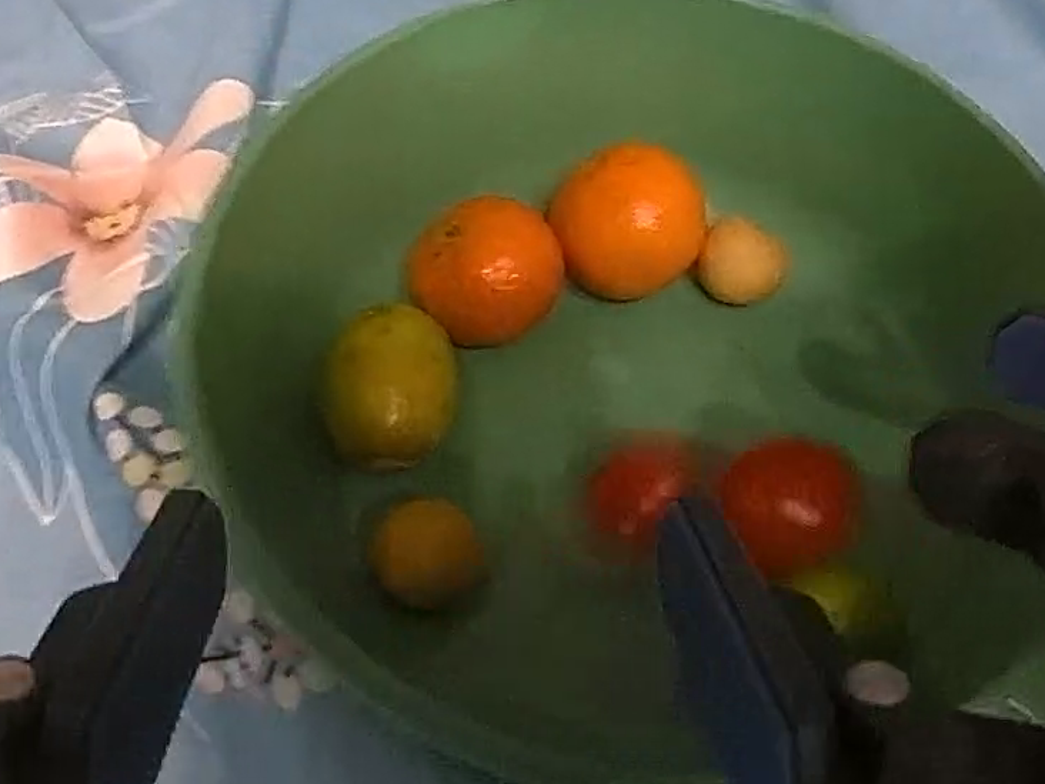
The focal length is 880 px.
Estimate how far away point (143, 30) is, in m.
0.337
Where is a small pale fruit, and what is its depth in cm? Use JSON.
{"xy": [741, 259], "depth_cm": 24.0}
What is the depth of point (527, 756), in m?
0.113
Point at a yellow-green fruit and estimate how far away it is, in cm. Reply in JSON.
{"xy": [387, 387], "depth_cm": 20.9}
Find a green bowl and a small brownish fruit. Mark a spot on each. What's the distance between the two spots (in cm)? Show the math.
Green bowl: pixel (951, 156), depth ≈ 20.3 cm
Small brownish fruit: pixel (427, 551), depth ≈ 19.1 cm
Gap across the image ≈ 16.7 cm
Depth gap = 20.3 - 19.1 = 1.2 cm
Total distance = √(gap across the image² + depth gap²) = √(16.7² + 1.2²) = 16.7 cm
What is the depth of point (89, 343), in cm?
21.1
